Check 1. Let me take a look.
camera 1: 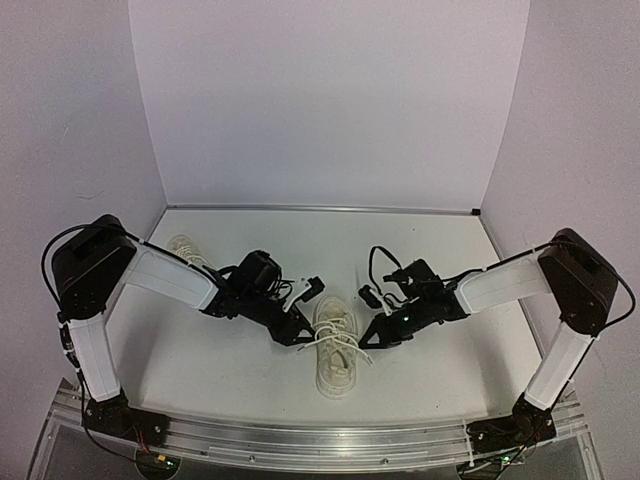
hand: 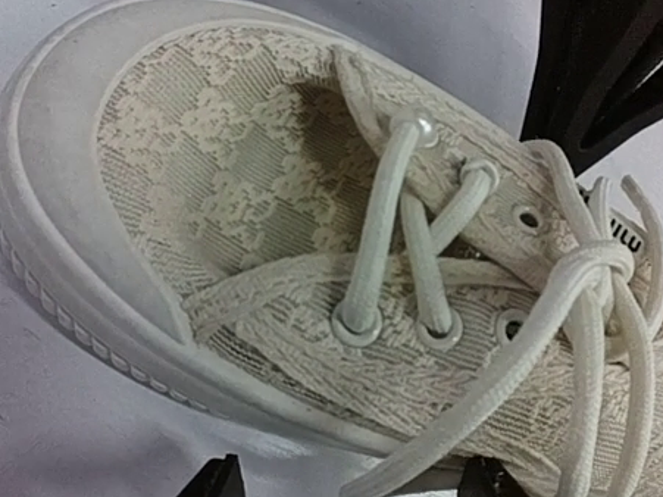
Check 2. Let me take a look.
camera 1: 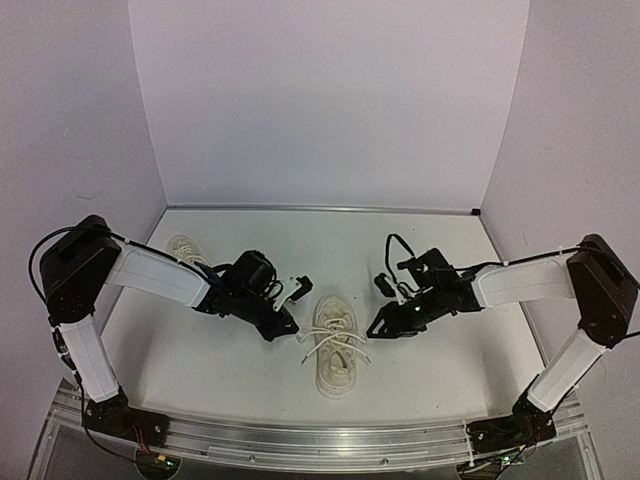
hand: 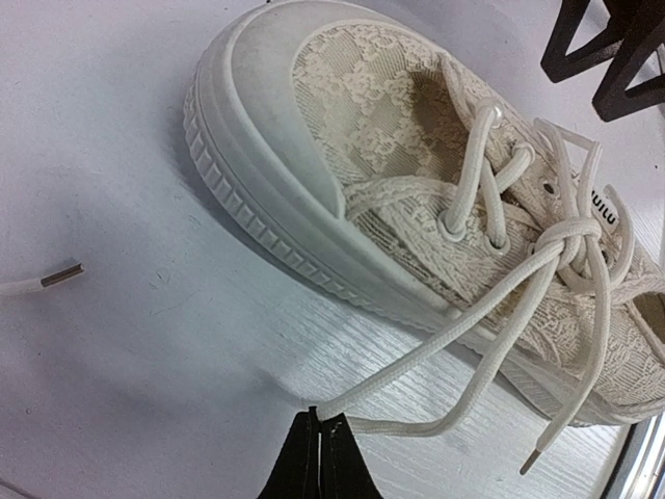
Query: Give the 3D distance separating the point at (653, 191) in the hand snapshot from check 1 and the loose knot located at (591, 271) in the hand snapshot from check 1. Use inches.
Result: 6.2 inches
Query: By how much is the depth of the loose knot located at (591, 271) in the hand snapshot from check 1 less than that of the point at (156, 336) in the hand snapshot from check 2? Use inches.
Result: 1.1 inches
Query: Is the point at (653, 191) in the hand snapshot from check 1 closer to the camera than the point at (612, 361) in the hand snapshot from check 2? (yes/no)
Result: no
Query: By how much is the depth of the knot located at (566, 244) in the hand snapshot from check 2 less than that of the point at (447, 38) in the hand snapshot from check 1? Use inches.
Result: 4.0 inches
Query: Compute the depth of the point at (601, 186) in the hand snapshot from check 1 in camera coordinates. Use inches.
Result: 4.1 inches
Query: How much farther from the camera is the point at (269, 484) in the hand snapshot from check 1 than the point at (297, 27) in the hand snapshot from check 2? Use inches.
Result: 1.3 inches
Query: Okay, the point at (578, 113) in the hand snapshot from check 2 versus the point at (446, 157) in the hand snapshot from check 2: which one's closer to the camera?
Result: the point at (446, 157) in the hand snapshot from check 2
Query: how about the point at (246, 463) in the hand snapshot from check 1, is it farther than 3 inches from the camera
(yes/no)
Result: yes
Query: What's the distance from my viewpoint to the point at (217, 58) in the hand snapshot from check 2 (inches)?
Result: 3.4 inches
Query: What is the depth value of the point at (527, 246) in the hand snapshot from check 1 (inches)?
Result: 3.9 inches
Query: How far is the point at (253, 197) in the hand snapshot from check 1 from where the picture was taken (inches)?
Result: 4.2 inches
